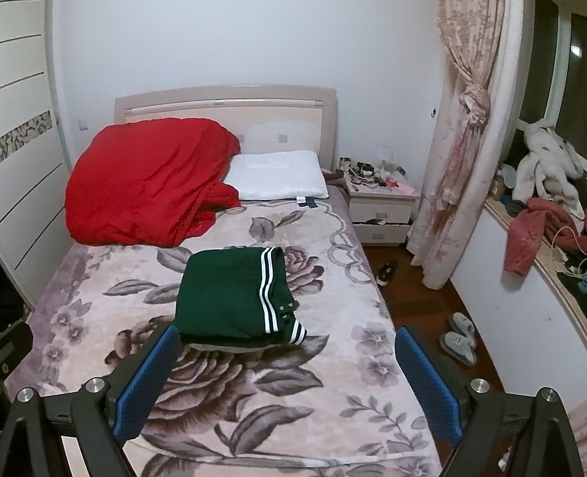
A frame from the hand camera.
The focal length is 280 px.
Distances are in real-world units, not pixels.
How far do you reckon the spot at (230, 74) is from the spot at (217, 438)?
Answer:
180 cm
Tell me the depth offset from the spot at (235, 427) to the spot at (230, 74).
Answer:
78 cm
How far off is the spot at (192, 161) from whoever took this picture?
Answer:
146 cm
please estimate depth for the spot at (217, 438)
Answer:
66 cm
what depth is the spot at (280, 405) at
Answer:
76 cm
How much larger is the depth of the spot at (363, 217) than that of the spot at (162, 184)?
Answer:
40 cm
